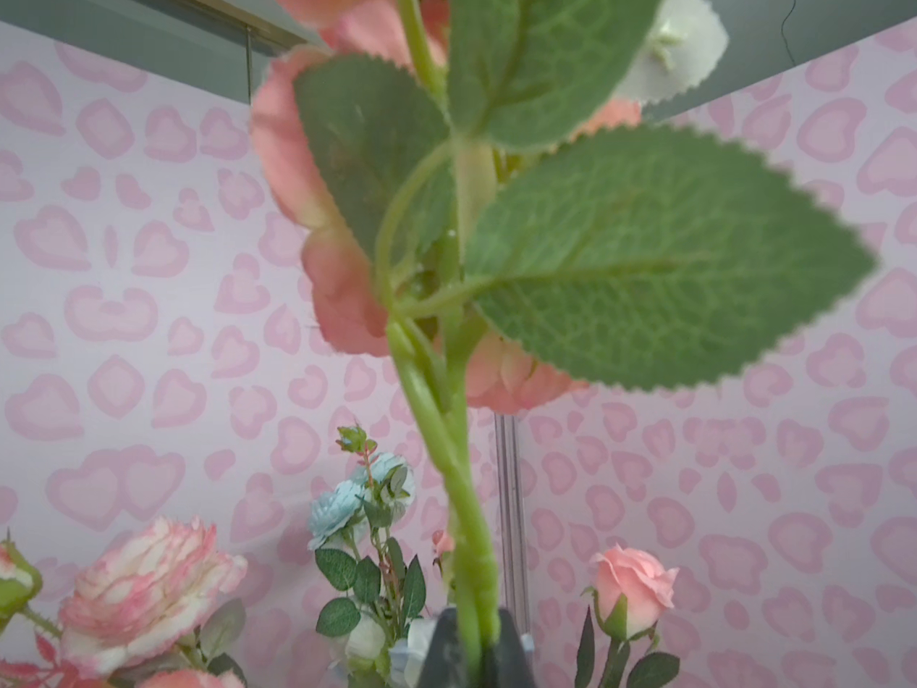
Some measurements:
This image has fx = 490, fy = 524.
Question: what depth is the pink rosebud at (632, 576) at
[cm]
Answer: approximately 34.4 cm

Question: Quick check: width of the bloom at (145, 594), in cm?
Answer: approximately 4.6 cm

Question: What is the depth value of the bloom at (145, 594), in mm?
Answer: approximately 204 mm

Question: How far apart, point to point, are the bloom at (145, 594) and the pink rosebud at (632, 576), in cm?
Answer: approximately 29.1 cm

